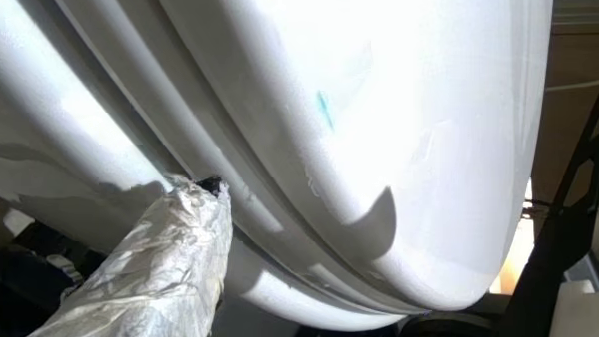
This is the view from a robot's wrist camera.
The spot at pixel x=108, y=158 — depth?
The depth of the spot at pixel x=108, y=158 is 12.9 cm.
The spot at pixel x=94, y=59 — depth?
The depth of the spot at pixel x=94, y=59 is 12.0 cm.
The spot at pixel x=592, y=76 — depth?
The depth of the spot at pixel x=592, y=76 is 114.2 cm.
